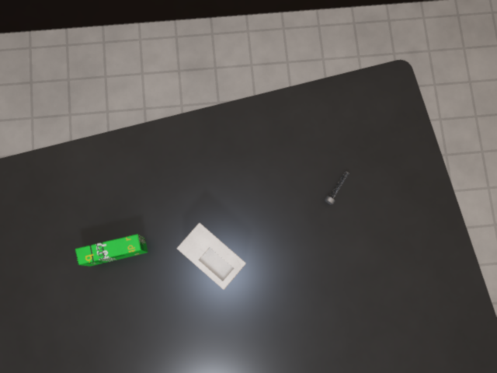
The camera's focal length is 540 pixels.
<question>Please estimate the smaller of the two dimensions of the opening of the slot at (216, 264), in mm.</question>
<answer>17</answer>
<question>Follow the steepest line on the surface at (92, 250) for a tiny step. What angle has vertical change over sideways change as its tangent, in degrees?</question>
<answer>0</answer>
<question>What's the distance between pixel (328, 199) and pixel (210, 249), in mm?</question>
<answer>154</answer>
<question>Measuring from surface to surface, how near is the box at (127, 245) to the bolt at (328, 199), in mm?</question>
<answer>205</answer>
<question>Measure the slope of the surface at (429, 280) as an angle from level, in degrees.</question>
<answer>0</answer>
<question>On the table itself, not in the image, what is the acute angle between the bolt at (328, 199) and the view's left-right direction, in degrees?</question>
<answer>57</answer>
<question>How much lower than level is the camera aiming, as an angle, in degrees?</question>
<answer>80</answer>
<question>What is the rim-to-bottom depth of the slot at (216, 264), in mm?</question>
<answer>7</answer>
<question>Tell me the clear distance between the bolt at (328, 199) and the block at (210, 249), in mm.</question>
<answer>116</answer>
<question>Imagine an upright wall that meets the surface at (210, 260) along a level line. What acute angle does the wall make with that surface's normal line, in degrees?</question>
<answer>0</answer>
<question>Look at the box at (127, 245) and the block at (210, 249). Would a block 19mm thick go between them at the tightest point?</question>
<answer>Yes</answer>
